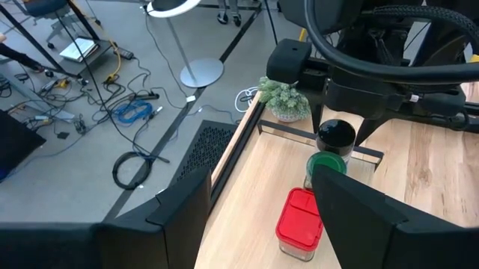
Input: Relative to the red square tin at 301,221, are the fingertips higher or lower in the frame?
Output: higher
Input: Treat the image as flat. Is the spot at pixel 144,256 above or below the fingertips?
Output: below
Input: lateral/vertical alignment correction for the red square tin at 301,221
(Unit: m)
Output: right by 0.06 metres, down by 0.13 metres
